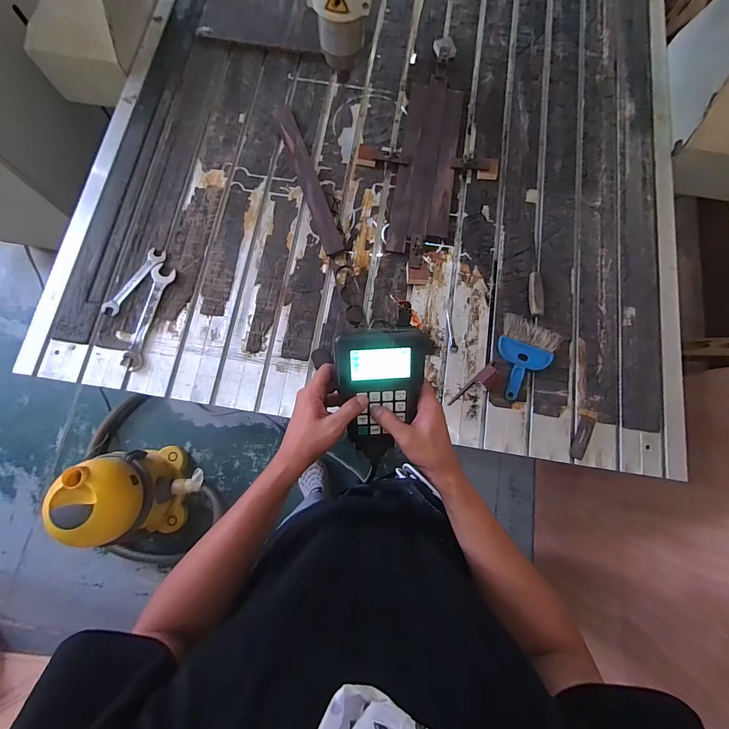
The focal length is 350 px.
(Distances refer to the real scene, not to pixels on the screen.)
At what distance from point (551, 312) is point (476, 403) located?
0.980 ft

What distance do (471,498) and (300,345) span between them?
0.517 metres

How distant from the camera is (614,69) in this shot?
100.9 centimetres

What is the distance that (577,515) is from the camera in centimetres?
124.9

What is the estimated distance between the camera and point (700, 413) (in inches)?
38.80

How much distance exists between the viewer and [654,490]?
1032 mm

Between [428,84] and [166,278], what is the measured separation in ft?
2.882

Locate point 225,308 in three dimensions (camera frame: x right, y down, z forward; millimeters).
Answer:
(-329, -131, 826)

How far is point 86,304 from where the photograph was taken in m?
0.816

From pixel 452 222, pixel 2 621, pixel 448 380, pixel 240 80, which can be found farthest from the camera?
pixel 2 621

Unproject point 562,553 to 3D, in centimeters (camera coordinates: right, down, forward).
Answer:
(72.9, 69.5, 128.8)

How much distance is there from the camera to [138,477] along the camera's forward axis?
1.180 meters

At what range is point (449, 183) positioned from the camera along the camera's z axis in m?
0.903

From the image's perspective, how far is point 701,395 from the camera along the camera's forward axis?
3.250ft

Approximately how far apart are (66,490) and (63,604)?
27.67 inches

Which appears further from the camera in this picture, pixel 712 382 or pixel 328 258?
pixel 712 382

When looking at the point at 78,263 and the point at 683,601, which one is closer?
the point at 78,263

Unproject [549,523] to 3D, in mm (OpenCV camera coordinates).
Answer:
(714, 614, 1351)

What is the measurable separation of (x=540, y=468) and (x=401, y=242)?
1.107 m

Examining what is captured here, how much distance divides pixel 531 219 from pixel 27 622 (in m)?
2.242

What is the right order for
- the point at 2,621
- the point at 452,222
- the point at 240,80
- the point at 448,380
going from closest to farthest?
1. the point at 448,380
2. the point at 452,222
3. the point at 240,80
4. the point at 2,621

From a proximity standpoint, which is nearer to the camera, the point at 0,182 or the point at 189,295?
the point at 189,295

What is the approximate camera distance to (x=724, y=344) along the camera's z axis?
130.8cm
